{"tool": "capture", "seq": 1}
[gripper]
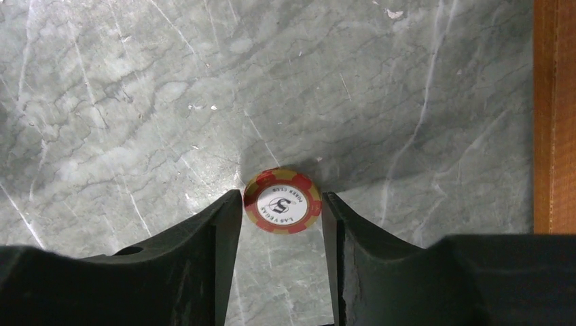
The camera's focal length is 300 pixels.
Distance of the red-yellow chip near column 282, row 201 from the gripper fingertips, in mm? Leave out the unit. 3
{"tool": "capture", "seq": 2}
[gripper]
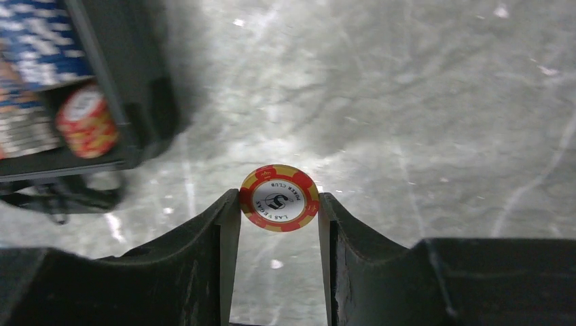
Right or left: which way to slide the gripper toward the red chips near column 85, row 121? left
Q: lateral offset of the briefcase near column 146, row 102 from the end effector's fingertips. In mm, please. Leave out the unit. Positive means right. -84
